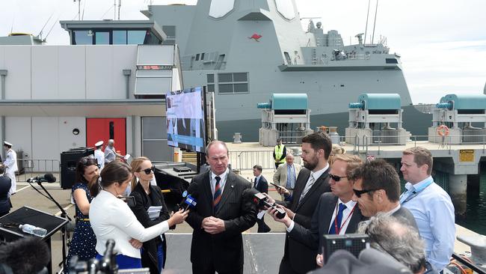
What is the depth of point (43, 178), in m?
5.473
